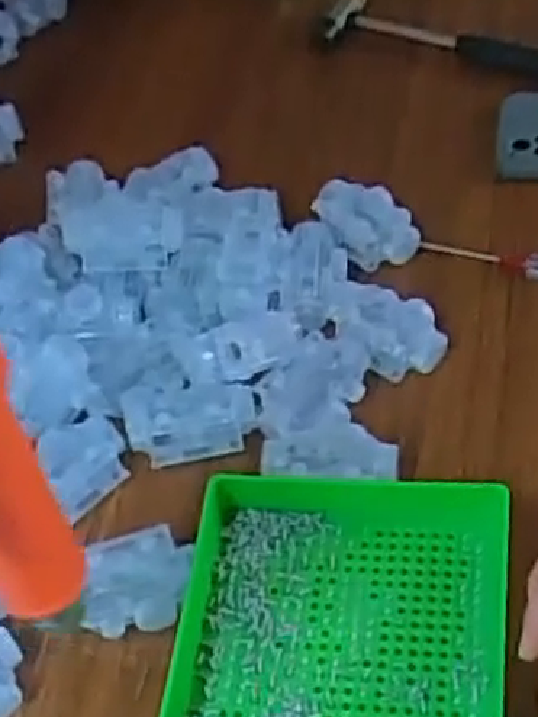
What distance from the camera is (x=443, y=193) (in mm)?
798

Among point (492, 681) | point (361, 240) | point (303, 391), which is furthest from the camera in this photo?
point (361, 240)

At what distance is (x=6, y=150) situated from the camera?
0.744m

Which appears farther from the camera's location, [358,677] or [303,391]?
[303,391]

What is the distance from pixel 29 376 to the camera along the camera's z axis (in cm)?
57.1

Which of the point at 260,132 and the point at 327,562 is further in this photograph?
the point at 260,132

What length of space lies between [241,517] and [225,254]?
165 millimetres

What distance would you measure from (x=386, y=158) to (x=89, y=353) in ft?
1.026

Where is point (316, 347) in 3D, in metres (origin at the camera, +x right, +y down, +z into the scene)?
(0.027, -0.005, 0.579)

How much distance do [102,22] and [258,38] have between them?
5.71 inches

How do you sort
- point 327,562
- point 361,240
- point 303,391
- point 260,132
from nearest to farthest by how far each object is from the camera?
point 327,562
point 303,391
point 361,240
point 260,132

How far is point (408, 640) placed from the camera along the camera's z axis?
477 millimetres

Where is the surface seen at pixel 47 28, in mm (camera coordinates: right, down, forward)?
(-167, -249, 834)

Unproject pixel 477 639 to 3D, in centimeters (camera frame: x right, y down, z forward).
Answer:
(9.5, 12.8, 46.9)

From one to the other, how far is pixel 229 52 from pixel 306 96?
0.062 metres

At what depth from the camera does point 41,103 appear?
2.710 ft

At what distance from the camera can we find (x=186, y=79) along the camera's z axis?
2.549 feet

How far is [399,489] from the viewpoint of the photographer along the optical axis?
0.500 m

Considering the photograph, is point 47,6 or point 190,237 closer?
point 190,237

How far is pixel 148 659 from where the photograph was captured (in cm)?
50.9

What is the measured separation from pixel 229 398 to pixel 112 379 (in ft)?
0.248

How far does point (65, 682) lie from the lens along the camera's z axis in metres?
0.504
